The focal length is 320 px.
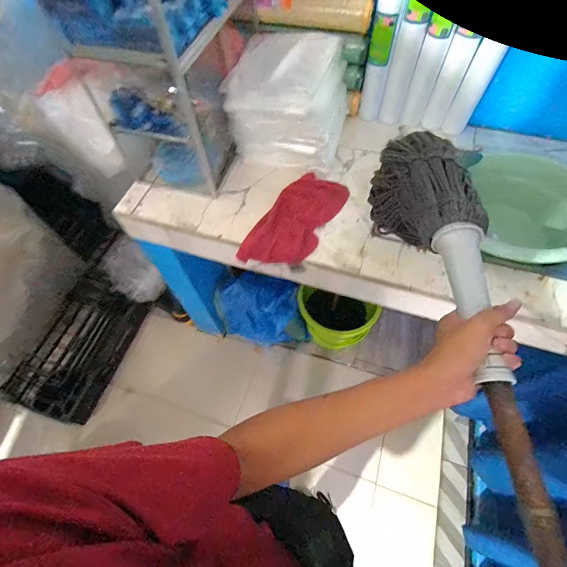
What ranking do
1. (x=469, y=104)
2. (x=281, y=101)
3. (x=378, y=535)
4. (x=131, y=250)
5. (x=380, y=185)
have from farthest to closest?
1. (x=131, y=250)
2. (x=378, y=535)
3. (x=469, y=104)
4. (x=281, y=101)
5. (x=380, y=185)

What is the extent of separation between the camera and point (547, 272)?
70.4cm

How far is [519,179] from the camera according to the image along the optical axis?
842mm

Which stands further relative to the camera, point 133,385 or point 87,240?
point 87,240

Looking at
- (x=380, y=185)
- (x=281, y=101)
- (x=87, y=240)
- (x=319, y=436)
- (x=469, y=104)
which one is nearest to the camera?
(x=319, y=436)

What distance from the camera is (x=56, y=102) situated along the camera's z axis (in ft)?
2.490

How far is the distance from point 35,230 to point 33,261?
0.117 meters

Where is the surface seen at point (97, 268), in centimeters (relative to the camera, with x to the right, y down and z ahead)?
(-88.8, -7.0, 151.4)

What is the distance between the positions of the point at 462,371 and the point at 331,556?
320 millimetres

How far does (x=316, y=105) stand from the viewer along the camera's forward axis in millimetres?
707

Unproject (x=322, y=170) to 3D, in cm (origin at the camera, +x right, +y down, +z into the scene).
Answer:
(9.8, -28.3, 79.5)

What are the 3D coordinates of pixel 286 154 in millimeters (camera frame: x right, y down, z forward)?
(8, -325, 802)

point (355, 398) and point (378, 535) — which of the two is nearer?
point (355, 398)

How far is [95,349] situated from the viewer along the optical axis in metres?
1.383

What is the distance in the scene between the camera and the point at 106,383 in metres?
1.370

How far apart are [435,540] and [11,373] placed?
170.3 centimetres

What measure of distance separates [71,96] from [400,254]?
83.5cm

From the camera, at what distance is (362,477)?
1198 millimetres

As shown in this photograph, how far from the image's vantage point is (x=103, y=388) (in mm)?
1361

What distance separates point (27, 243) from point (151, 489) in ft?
3.819

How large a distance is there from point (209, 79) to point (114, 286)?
100.7 cm

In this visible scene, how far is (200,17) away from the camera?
0.574m

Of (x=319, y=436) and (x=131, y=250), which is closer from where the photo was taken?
(x=319, y=436)
